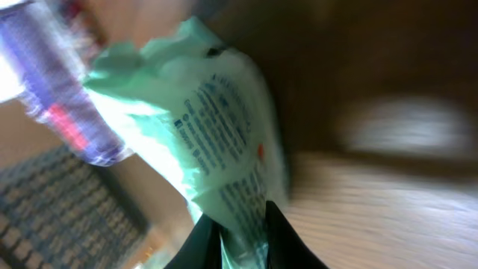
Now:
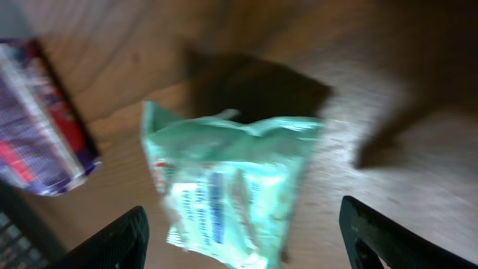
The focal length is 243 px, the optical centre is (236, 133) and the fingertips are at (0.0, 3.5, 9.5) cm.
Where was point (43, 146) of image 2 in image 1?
[91, 113]
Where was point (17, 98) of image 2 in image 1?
[61, 61]
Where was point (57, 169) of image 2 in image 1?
[106, 137]
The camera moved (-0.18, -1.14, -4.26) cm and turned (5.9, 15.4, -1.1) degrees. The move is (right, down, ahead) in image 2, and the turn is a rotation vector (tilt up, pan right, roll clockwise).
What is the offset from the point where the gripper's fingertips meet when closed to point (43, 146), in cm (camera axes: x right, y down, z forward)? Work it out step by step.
Same point in image 1: (91, 113)
Lens distortion: small
Corrected for the turn = (91, 113) rotated by (-5.9, -15.4, 1.1) degrees = (-16, 132)
Disparity in x = -16 - 43 = -59 px
Pixels from centre = -16 - 236 = -252 px
Depth = (focal length * move right - pixels from centre * move ahead) / disparity = (243 * (-0.18) - (-252) * (-4.26)) / (-59) = (-43.74 - 1073.52) / (-59) = -1117.26 / (-59) = 18.9 cm
Right of the camera ~ -15.2 cm
Down from the camera ~ 1.0 cm
From the fingertips = (right, down, depth) - fingertips = (-15.2, 1.0, 18.9) - (0.0, 3.5, 9.5) = (-15.2, -2.5, 9.4) cm
If I closed now, would that point be between the fingertips? no
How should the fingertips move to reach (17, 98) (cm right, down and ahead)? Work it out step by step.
Same point in image 1: (61, 61)
Lens distortion: small
Corrected for the turn = (61, 61) rotated by (-5.9, -15.4, 1.1) degrees = (-55, 66)
Disparity in x = -55 - 17 = -72 px
Pixels from centre = -55 - 236 = -291 px
Depth = (focal length * move right - pixels from centre * move ahead) / disparity = (243 * (-0.18) - (-291) * (-4.26)) / (-72) = (-43.74 - 1239.66) / (-72) = -1283.4 / (-72) = 17.8 cm
Right of the camera ~ -16.3 cm
Down from the camera ~ -2.6 cm
From the fingertips = (right, down, depth) - fingertips = (-16.3, -2.6, 17.8) - (0.0, 3.5, 9.5) = (-16.3, -6.1, 8.3) cm
If I closed now, would that point be between the fingertips? no
